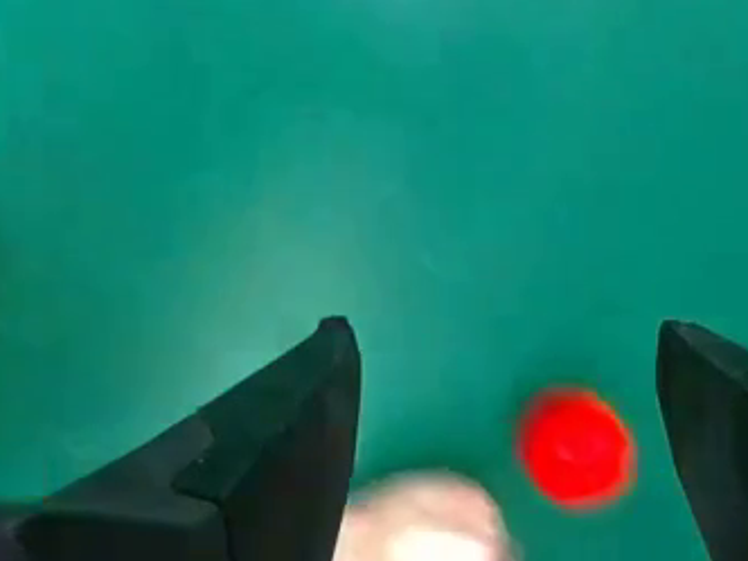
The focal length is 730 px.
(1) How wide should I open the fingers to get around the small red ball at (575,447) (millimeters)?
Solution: 34 millimeters wide.
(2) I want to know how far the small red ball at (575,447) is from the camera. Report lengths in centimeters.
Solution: It's 20.9 centimeters away.
